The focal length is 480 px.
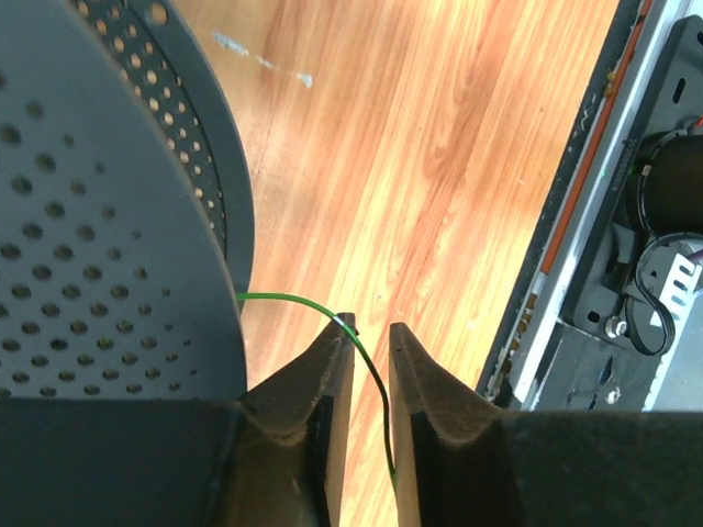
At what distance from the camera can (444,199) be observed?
23.5 centimetres

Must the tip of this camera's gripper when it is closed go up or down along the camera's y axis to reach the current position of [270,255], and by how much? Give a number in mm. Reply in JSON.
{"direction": "up", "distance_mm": 24}

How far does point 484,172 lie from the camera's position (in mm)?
242

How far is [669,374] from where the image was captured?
0.33 metres

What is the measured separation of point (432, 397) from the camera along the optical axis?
0.08 m

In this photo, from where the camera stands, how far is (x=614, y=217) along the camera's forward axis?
0.896 ft

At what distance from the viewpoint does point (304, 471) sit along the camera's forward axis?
69mm

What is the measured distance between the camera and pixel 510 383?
0.28m

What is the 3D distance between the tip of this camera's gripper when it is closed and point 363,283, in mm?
77

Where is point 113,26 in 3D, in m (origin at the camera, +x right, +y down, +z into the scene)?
(-0.050, -0.049, 0.101)

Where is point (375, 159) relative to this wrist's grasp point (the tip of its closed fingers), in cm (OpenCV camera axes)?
(0.5, -6.7, 6.8)

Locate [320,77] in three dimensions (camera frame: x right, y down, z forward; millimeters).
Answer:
(-13, -79, 202)

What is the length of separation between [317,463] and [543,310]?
0.23 meters

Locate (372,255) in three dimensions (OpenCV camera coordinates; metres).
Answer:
(0.010, -0.004, 0.225)

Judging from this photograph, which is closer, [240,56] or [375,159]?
[240,56]

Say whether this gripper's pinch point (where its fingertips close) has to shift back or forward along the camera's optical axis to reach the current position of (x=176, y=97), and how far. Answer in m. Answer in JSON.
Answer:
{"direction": "back", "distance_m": 0.039}

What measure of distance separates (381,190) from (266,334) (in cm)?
8.4

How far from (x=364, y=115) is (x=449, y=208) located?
0.206 feet

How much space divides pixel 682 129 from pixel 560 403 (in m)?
0.19

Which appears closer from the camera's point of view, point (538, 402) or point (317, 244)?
point (317, 244)

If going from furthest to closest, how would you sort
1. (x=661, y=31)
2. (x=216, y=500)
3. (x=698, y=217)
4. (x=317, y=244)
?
(x=661, y=31), (x=698, y=217), (x=317, y=244), (x=216, y=500)

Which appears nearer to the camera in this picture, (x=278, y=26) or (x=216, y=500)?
(x=216, y=500)

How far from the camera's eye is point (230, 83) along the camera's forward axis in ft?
0.62

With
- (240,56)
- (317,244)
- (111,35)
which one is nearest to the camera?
(111,35)

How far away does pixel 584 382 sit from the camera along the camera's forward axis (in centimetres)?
29.4

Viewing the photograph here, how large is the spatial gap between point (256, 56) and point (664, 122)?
243 millimetres

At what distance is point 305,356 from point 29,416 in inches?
2.96
